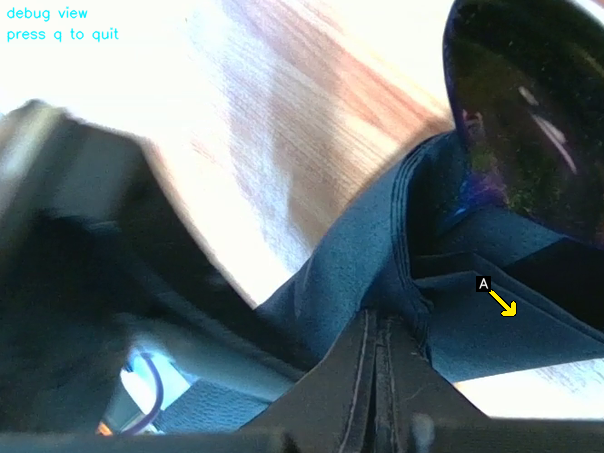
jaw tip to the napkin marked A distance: 4.5 cm.
